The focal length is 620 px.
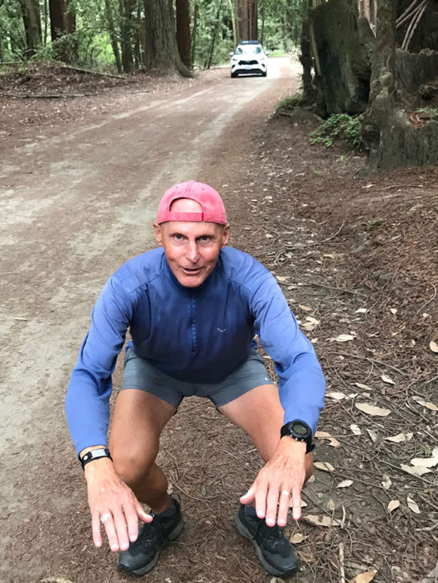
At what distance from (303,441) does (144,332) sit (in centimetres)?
80

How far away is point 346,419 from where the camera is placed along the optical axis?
3.46 metres

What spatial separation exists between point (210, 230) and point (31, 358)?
2171 mm

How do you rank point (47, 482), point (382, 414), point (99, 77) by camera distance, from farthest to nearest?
point (99, 77) > point (382, 414) > point (47, 482)

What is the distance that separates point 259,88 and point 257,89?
0.74 m

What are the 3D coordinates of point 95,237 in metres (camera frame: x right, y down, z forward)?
(-1.25, -0.55, 6.20)

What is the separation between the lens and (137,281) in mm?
2434

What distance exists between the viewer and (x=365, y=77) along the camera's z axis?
9.60m

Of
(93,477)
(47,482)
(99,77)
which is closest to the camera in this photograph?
(93,477)

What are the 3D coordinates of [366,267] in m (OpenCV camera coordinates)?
(1.22, -0.20, 5.17)

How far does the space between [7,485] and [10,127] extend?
421 inches

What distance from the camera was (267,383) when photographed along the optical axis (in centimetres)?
271

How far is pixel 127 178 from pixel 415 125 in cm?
384

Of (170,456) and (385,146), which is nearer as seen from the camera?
(170,456)

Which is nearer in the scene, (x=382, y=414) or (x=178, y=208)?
(x=178, y=208)

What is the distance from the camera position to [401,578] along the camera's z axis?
99.1 inches

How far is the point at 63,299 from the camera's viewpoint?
4.84 metres

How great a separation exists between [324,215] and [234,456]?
3.87 metres

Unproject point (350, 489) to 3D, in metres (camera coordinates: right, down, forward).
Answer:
(0.62, 0.93, 2.99)

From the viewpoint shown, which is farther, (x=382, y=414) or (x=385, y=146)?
(x=385, y=146)

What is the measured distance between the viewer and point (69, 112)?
14.7 m

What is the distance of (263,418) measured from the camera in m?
2.58

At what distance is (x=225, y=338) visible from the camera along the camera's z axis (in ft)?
8.35
